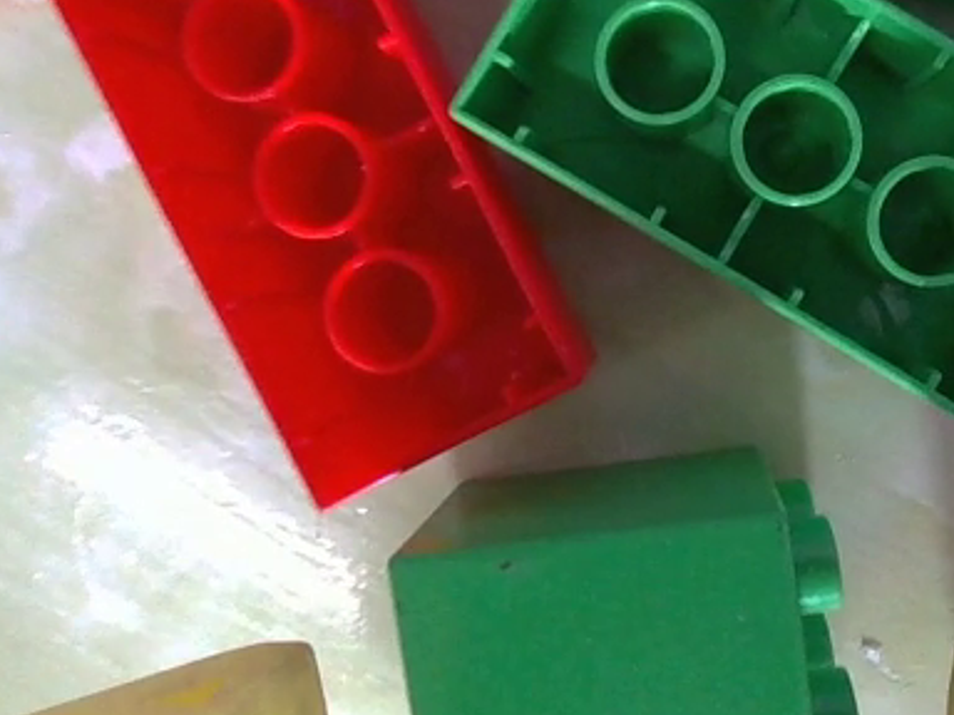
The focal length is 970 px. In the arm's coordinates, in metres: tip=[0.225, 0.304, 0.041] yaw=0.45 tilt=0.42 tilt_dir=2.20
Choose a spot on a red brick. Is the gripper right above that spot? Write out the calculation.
Red brick: pixel (316, 162)
Going straight down, the gripper lands at: (636, 680)
Offset right in the image ≈ -0.033 m
Offset up in the image ≈ 0.053 m
Image right, in the arm's axes = (cos(yaw), sin(yaw)) = (cos(0.45), sin(0.45)) = (0.900, 0.435)
Image up, in the arm's axes = (-sin(yaw), cos(yaw)) = (-0.435, 0.900)
Move = offset right * image right + offset up * image up = -0.033 * (0.900, 0.435) + 0.053 * (-0.435, 0.900) = (-0.053, 0.033) m
Target = tip + move = (0.225, 0.304) + (-0.053, 0.033) = (0.172, 0.337) m
Length of the move = sqrt((-0.053)^2 + 0.033^2) = 0.062 m
Lined up (within 0.02 m)? 0.062 >= 0.02, so no
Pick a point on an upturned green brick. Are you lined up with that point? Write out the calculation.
Upturned green brick: pixel (808, 135)
Going straight down, the gripper lands at: (636, 680)
Offset right in the image ≈ 0.018 m
Offset up in the image ≈ 0.053 m
Image right, in the arm's axes = (cos(yaw), sin(yaw)) = (cos(0.45), sin(0.45)) = (0.900, 0.435)
Image up, in the arm's axes = (-sin(yaw), cos(yaw)) = (-0.435, 0.900)
Move = offset right * image right + offset up * image up = 0.018 * (0.900, 0.435) + 0.053 * (-0.435, 0.900) = (-0.007, 0.056) m
Target = tip + move = (0.225, 0.304) + (-0.007, 0.056) = (0.218, 0.360) m
Length of the move = sqrt((-0.007)^2 + 0.056^2) = 0.056 m
Lined up (within 0.02 m)? 0.056 >= 0.02, so no
